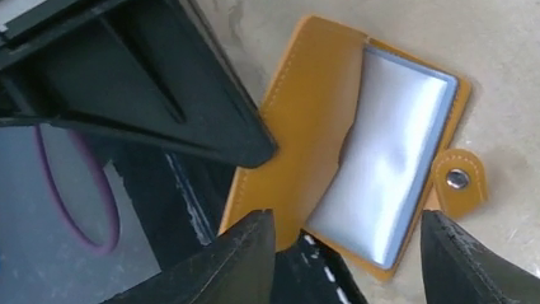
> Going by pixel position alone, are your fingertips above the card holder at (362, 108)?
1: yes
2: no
2
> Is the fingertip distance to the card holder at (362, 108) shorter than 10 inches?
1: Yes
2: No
1
